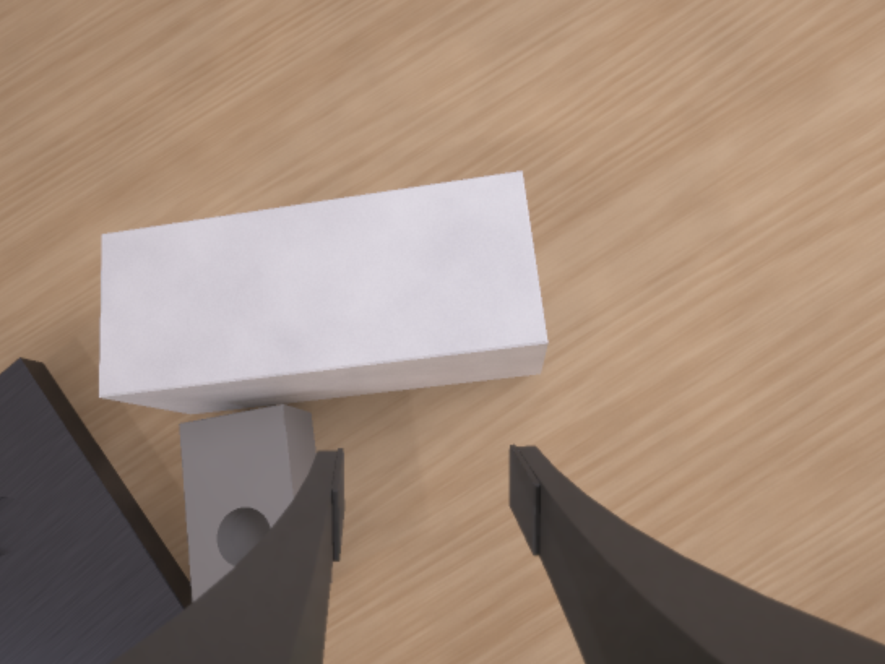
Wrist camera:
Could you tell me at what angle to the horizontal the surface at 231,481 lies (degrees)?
0
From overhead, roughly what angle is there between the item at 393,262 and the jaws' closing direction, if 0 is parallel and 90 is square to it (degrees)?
4
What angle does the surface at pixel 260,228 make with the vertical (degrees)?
90
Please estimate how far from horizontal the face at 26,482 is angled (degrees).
0
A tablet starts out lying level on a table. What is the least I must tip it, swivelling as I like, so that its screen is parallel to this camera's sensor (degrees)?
13
